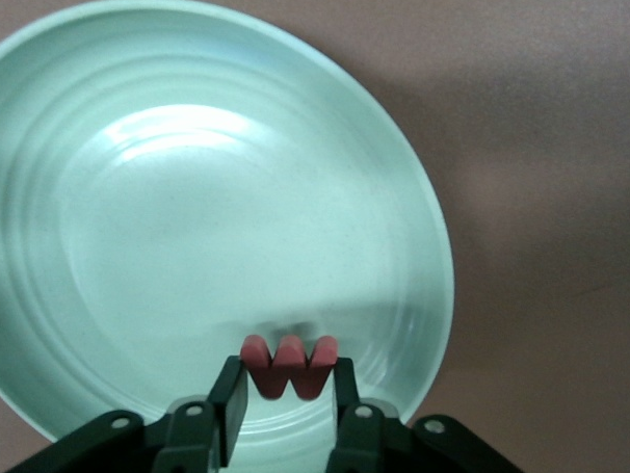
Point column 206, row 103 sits 15 cm from the camera.
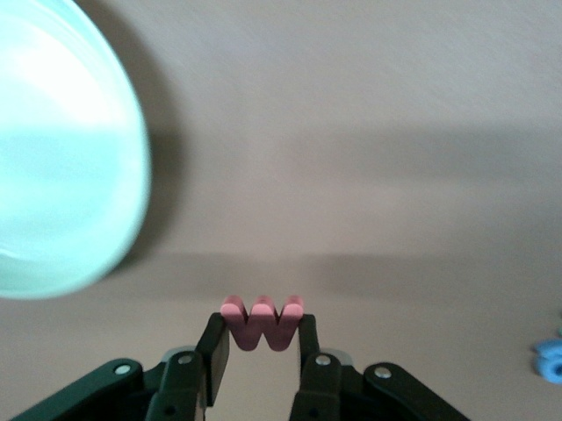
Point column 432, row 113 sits 20 cm from the camera.
